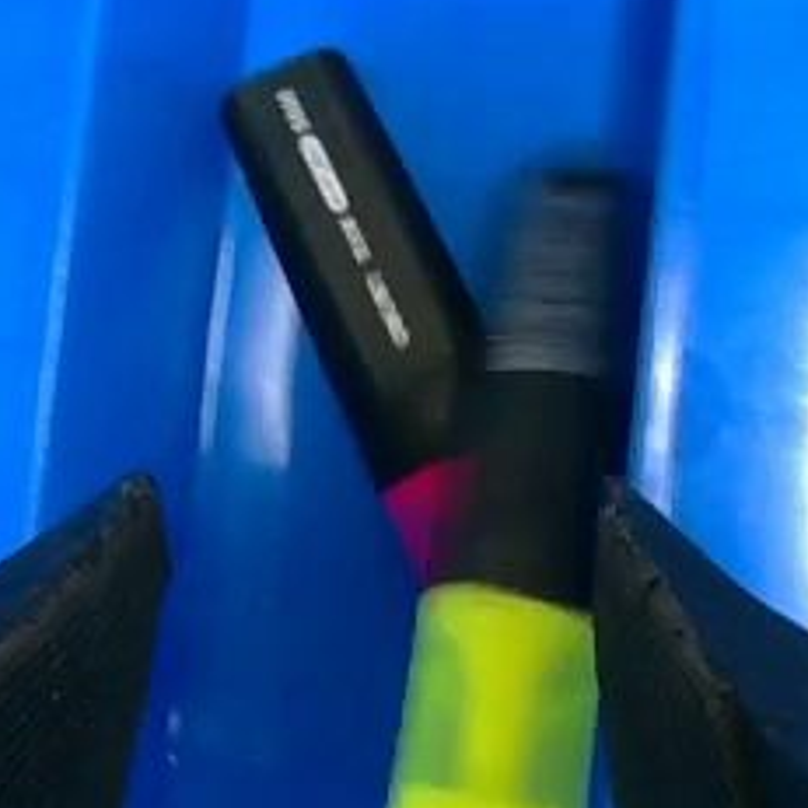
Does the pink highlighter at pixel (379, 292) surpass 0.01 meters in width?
Yes
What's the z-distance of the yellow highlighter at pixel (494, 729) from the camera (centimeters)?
The estimated depth of the yellow highlighter at pixel (494, 729) from the camera is 19.0 centimeters.
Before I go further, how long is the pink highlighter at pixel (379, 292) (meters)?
Measured end to end, the pink highlighter at pixel (379, 292) is approximately 0.078 meters.
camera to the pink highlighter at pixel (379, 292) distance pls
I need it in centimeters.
The pink highlighter at pixel (379, 292) is at a depth of 22.1 centimeters.
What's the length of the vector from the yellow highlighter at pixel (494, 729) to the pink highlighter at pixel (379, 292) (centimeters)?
Taking depth into account, the yellow highlighter at pixel (494, 729) and the pink highlighter at pixel (379, 292) are 7.1 centimeters apart.
